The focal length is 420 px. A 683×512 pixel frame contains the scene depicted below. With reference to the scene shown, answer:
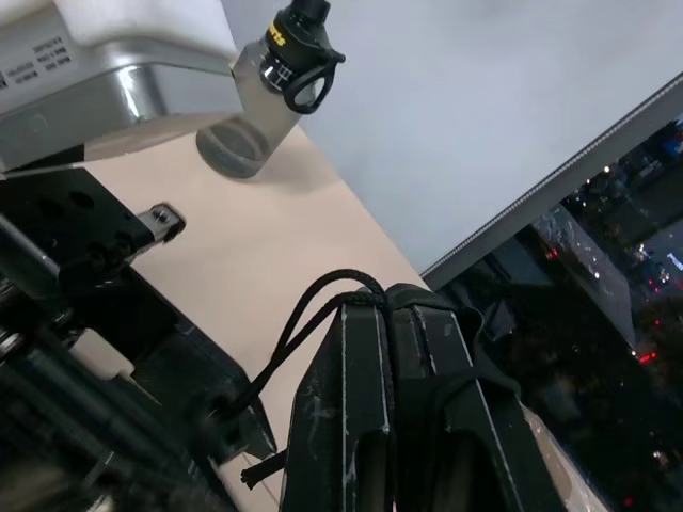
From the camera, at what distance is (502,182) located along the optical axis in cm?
75.6

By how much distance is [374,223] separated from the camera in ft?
2.160

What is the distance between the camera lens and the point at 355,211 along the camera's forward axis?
637 millimetres

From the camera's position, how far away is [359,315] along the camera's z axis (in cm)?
7.8

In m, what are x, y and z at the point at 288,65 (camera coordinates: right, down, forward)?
(-0.049, -0.187, 0.406)

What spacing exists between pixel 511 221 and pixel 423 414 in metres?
0.786

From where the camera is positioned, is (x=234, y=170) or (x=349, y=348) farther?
(x=234, y=170)

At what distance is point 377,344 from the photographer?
0.232 ft

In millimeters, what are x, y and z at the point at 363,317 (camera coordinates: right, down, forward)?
(5, 11, 77)

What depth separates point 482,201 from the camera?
2.544 ft

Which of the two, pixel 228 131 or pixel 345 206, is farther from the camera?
pixel 345 206

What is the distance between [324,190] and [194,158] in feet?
0.664

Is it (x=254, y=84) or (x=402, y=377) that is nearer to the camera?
(x=402, y=377)

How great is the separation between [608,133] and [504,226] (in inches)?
8.99

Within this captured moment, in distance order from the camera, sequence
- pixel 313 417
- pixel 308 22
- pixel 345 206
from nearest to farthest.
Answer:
1. pixel 313 417
2. pixel 308 22
3. pixel 345 206

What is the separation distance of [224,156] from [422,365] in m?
0.437

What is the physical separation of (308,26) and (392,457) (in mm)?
423

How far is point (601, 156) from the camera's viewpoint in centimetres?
71.9

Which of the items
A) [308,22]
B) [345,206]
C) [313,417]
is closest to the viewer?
[313,417]

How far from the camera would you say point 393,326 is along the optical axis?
0.252ft

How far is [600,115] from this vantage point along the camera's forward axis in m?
0.676

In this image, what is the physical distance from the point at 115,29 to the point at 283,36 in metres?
0.363

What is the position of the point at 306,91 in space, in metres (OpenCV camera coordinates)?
(-0.033, -0.167, 0.421)
